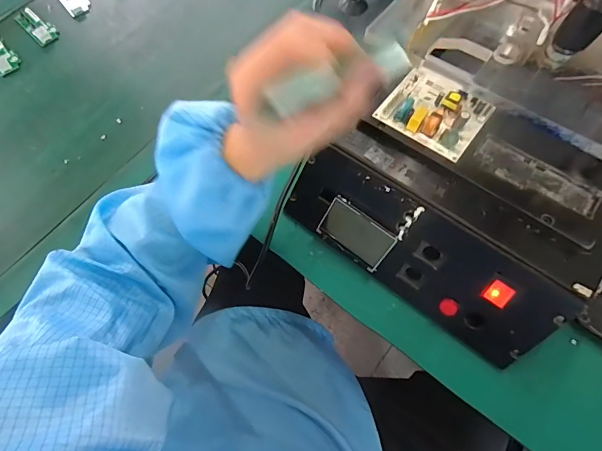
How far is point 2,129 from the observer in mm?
454

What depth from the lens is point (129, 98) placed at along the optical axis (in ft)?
1.64

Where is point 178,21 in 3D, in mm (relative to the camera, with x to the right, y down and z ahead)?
(-200, -333, 568)

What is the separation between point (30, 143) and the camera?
449 mm

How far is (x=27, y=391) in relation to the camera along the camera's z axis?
193mm

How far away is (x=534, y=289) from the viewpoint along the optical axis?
0.34 meters

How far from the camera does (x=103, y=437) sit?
0.20 m

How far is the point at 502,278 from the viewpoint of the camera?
1.144 ft

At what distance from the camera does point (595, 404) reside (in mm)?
381

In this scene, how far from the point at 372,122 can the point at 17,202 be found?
0.43m

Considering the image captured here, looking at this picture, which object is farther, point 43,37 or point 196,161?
point 43,37

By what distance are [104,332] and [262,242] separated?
0.20 metres

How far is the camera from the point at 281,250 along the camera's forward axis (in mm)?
417

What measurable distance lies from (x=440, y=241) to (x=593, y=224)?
117mm

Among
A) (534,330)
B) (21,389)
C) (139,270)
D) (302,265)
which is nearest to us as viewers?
(21,389)

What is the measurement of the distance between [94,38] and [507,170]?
0.60m

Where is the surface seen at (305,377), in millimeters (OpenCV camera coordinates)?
(2, 209, 531)

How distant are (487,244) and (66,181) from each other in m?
0.48

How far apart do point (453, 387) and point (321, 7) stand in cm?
50.8

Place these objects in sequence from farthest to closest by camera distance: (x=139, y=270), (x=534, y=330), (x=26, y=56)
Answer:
(x=26, y=56) → (x=534, y=330) → (x=139, y=270)

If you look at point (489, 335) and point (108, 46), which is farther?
point (108, 46)

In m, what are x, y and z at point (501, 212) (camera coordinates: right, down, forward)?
(0.173, -0.013, 0.354)

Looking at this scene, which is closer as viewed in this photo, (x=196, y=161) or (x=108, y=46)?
(x=196, y=161)
